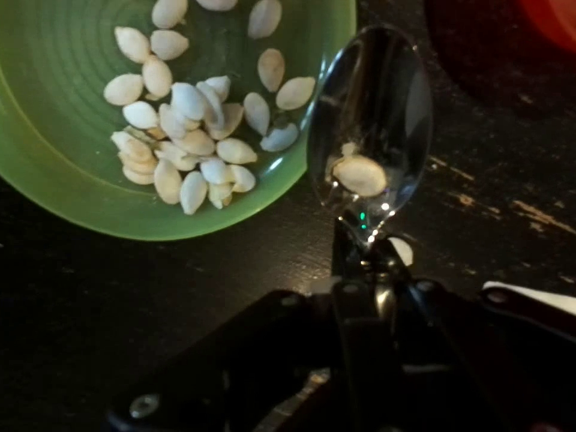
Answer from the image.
Give the pixel coordinates of a green bowl.
(79,200)
Along the viewing direction, how far away is the spot at (473,249)? Give it in millimetres.
234 mm
Taking depth into account, what's the distance between the spot at (114,273) and the spot at (27,69)? Give it in millimetres.
110 mm
